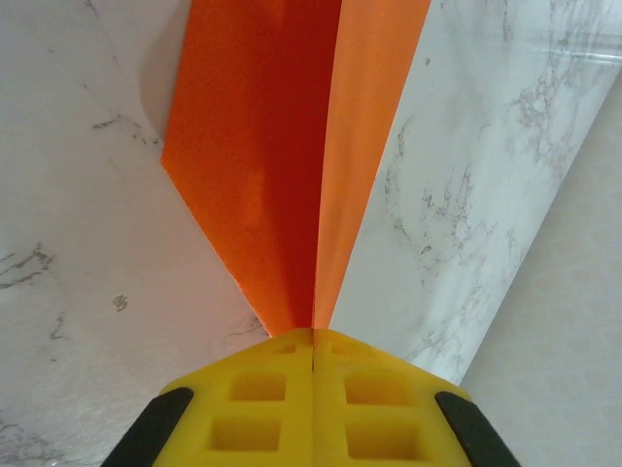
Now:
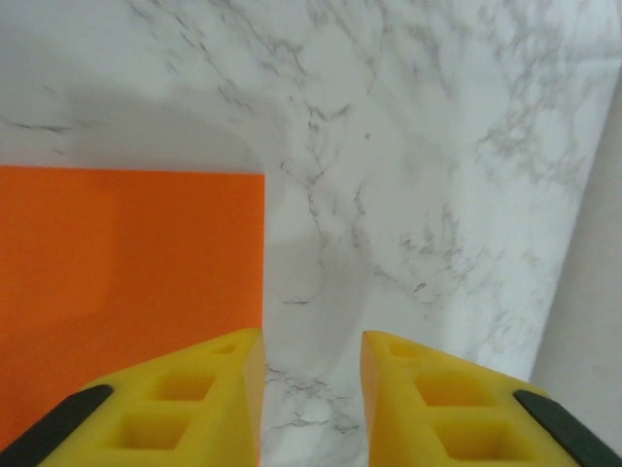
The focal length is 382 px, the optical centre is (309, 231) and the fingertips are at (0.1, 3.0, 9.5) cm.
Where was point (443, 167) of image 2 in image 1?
[478, 121]
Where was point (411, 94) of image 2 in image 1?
[476, 24]
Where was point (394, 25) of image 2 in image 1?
out of view
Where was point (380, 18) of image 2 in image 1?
out of view
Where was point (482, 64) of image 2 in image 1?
[539, 13]
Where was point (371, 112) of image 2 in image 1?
[439, 32]
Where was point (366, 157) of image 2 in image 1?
[421, 87]
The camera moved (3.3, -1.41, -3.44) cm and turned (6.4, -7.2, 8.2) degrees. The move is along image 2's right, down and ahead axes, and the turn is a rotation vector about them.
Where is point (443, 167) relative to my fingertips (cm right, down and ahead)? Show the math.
Same point in image 1: (478, 121)
Lens distortion: small
Corrected for the turn = (478, 121) rotated by (-6.4, 7.2, -8.2) degrees = (517, 133)
Parallax in x = 517 - 443 = 74 px
Pixels from centre = 517 - 309 = 208 px
Depth = (focal length * move right - pixels from centre * move ahead) / parallax = (382 * 3.3 - 208 * (-3.44)) / 74 = (1260.6 - (-715.52)) / 74 = 1976.12 / 74 = 26.7 cm
Right of the camera = (x - centre x) * depth / focal length = (443 - 309) * 26.7 / 382 = 9.4 cm
Down from the camera = (y - centre y) * depth / focal length = (167 - 231) * 26.7 / 382 = -4.5 cm
Offset = (right, down, depth) - fingertips = (9.4, -4.5, 26.7) - (0.1, 3.0, 9.5) = (9.3, -7.5, 17.2) cm
Between the fingers? no
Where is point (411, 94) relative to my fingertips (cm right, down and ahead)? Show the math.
Same point in image 1: (476, 24)
Lens distortion: small
Corrected for the turn = (476, 24) rotated by (-6.4, 7.2, -8.2) degrees = (496, 41)
Parallax in x = 496 - 411 = 85 px
Pixels from centre = 496 - 309 = 187 px
Depth = (focal length * move right - pixels from centre * move ahead) / parallax = (382 * 3.3 - 187 * (-3.44)) / 85 = (1260.6 - (-643.28)) / 85 = 1903.88 / 85 = 22.4 cm
Right of the camera = (x - centre x) * depth / focal length = (411 - 309) * 22.4 / 382 = 6.0 cm
Down from the camera = (y - centre y) * depth / focal length = (94 - 231) * 22.4 / 382 = -8.0 cm
Offset = (right, down, depth) - fingertips = (6.0, -8.0, 22.4) - (0.1, 3.0, 9.5) = (5.9, -11.0, 12.9) cm
Between the fingers? no
